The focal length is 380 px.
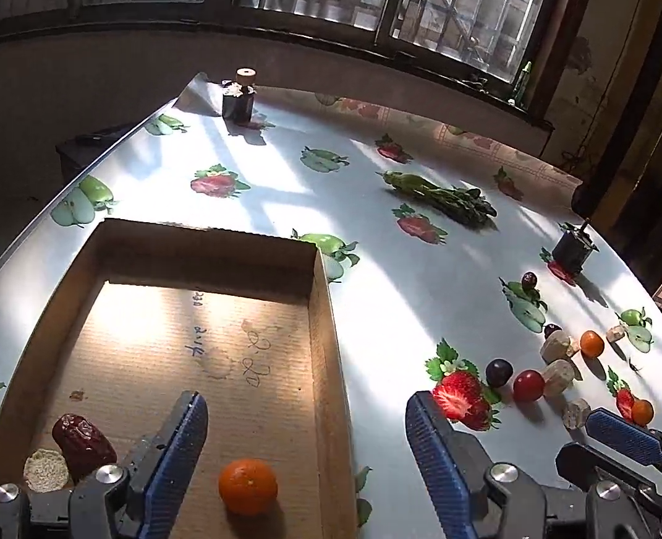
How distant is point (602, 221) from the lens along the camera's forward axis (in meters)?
1.277

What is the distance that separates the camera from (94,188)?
35.9 centimetres

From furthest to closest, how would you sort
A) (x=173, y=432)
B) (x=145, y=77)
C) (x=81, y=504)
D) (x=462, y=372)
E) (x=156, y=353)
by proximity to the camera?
(x=145, y=77) → (x=462, y=372) → (x=156, y=353) → (x=173, y=432) → (x=81, y=504)

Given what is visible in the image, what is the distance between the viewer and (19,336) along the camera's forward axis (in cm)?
21.6

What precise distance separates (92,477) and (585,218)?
177.7 cm

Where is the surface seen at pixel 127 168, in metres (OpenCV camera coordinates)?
(-0.252, -0.131, 0.416)

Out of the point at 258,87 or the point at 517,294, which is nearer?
the point at 517,294

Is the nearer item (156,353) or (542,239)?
(156,353)

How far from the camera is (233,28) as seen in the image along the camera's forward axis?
1085 mm

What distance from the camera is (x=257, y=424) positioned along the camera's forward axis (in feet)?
0.759

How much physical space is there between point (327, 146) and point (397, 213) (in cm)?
20.8

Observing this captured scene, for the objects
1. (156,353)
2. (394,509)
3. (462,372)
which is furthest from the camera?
(462,372)

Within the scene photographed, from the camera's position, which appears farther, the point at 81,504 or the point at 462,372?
the point at 462,372

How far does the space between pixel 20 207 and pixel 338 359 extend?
1.936m

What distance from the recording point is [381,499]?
0.213m

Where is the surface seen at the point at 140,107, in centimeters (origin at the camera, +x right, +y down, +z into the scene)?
(-71.2, -62.9, 122.3)

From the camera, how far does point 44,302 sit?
249 mm

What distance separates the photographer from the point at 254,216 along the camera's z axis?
0.416 m

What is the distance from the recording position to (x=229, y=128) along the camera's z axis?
61.0 centimetres

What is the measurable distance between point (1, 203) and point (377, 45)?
1901 mm

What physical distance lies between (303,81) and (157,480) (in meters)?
1.361

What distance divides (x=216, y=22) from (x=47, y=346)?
54.26 inches

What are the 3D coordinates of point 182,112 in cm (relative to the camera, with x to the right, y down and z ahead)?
(-25.8, -28.4, 59.9)
